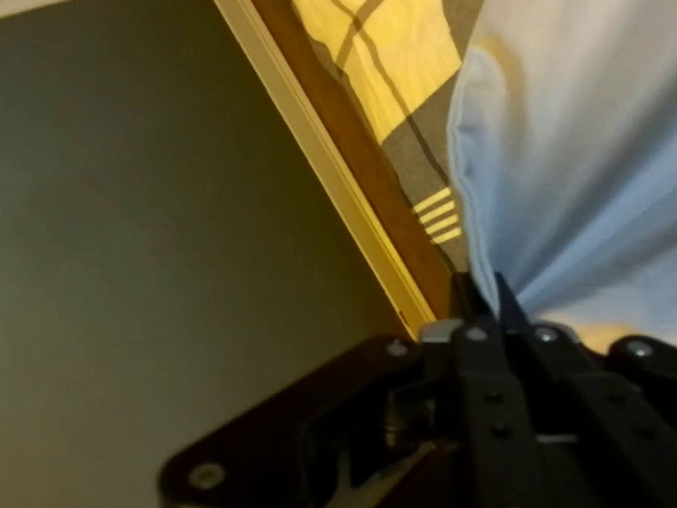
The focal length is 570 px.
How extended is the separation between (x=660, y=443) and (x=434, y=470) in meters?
0.034

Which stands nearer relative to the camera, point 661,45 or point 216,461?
point 216,461

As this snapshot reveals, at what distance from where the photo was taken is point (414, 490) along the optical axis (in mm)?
85

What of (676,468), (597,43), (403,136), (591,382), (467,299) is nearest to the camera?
(676,468)

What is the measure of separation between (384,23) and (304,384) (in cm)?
35.1

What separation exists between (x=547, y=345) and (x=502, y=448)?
45mm

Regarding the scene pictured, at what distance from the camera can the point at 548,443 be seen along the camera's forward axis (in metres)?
0.094

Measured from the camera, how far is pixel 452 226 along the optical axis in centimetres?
44.5

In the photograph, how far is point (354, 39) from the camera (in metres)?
0.436

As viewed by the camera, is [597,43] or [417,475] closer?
[417,475]

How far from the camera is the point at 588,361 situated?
0.376 feet

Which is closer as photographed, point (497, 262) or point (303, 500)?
point (303, 500)

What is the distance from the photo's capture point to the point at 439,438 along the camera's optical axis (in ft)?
0.409

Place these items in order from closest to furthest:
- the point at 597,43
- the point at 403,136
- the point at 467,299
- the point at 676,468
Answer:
1. the point at 676,468
2. the point at 467,299
3. the point at 597,43
4. the point at 403,136

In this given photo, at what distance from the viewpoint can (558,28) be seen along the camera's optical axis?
0.563 ft

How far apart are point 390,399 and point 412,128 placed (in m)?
0.334

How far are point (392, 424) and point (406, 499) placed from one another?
0.039 metres

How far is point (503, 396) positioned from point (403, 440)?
0.112 ft

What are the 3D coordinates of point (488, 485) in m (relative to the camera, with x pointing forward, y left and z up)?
(0.074, -0.020, -0.030)

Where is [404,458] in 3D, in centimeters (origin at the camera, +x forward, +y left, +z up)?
(12.2, -1.4, -4.4)

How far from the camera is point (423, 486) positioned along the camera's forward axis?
0.280 ft

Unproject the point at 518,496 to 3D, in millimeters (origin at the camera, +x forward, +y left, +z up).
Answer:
(72, -23, -31)

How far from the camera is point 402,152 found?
0.451 metres
